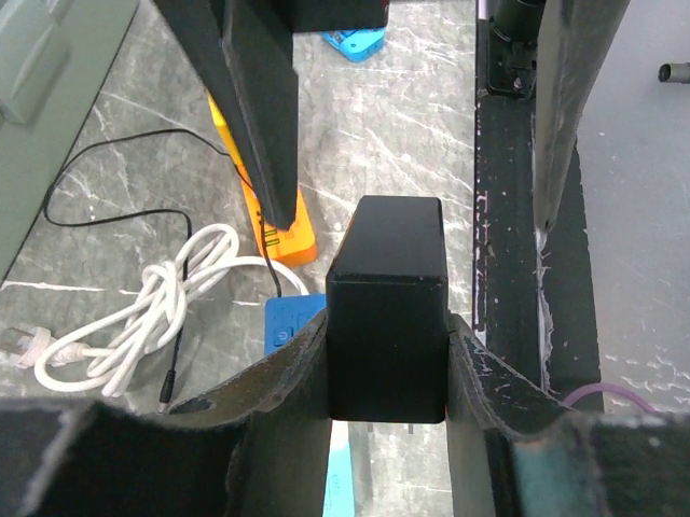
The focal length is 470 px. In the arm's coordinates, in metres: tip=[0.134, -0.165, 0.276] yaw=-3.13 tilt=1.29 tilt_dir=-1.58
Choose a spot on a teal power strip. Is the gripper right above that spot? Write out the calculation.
Teal power strip: at (289, 309)
Spot straight below the gripper: (394, 315)
Error right in the picture ~ -0.068 m
Error up in the picture ~ 0.053 m
Picture right, in the arm's axes = (cos(yaw), sin(yaw)) = (cos(-3.13), sin(-3.13)) = (-1.000, -0.012)
Picture up, in the arm's axes = (-sin(yaw), cos(yaw)) = (0.012, -1.000)
Move = error right * picture right + error up * picture up = -0.068 * (-1.000, -0.012) + 0.053 * (0.012, -1.000) = (0.069, -0.052) m
Goal = tip + move = (0.134, -0.165) + (0.069, -0.052) = (0.203, -0.217) m
Length of the move = sqrt(0.069**2 + (-0.052)**2) = 0.086 m
Lined up (within 0.02 m)? 0.086 >= 0.02, so no
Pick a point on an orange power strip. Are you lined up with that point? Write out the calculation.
Orange power strip: at (289, 245)
Spot straight below the gripper: (394, 315)
Error right in the picture ~ -0.087 m
Error up in the picture ~ 0.128 m
Picture right, in the arm's axes = (cos(yaw), sin(yaw)) = (cos(-3.13), sin(-3.13)) = (-1.000, -0.012)
Picture up, in the arm's axes = (-sin(yaw), cos(yaw)) = (0.012, -1.000)
Move = error right * picture right + error up * picture up = -0.087 * (-1.000, -0.012) + 0.128 * (0.012, -1.000) = (0.089, -0.127) m
Goal = tip + move = (0.134, -0.165) + (0.089, -0.127) = (0.223, -0.292) m
Length of the move = sqrt(0.089**2 + (-0.127)**2) = 0.155 m
Lined up (within 0.02 m)? 0.155 >= 0.02, so no
